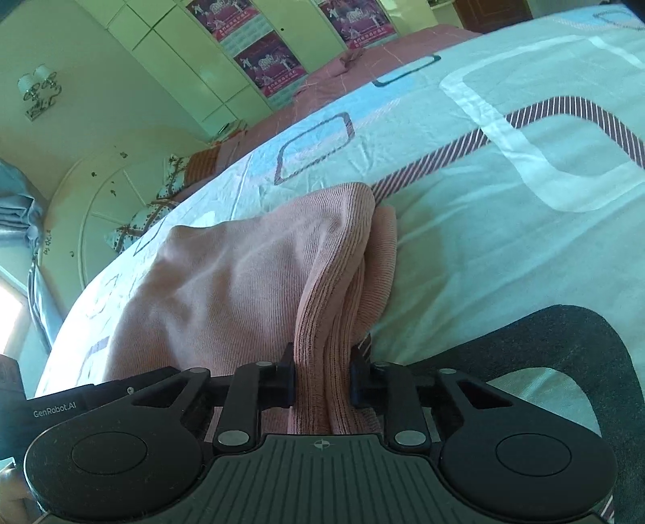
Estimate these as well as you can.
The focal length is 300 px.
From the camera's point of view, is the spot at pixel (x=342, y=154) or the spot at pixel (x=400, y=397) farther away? the spot at pixel (x=342, y=154)
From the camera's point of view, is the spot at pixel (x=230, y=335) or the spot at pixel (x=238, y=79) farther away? the spot at pixel (x=238, y=79)
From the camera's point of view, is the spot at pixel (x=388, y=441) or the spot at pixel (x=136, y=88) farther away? the spot at pixel (x=136, y=88)
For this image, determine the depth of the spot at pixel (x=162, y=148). around 168.4 cm
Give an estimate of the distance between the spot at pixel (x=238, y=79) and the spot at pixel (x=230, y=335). around 240.0 cm
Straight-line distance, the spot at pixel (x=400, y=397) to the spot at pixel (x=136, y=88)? around 251.4 cm
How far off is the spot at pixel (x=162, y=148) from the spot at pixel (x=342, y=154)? around 193.7 cm
